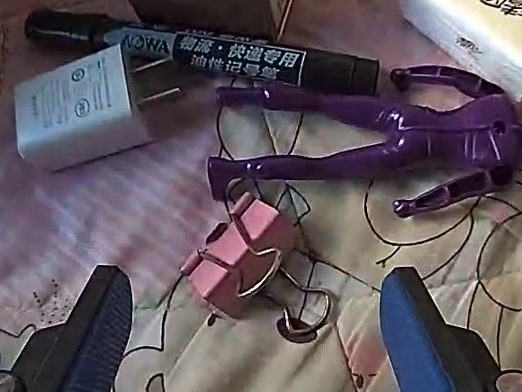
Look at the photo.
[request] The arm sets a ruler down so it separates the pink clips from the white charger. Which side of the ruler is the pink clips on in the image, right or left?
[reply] right
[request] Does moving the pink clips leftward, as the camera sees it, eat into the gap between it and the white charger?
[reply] yes
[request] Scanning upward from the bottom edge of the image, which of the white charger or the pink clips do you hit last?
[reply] the white charger
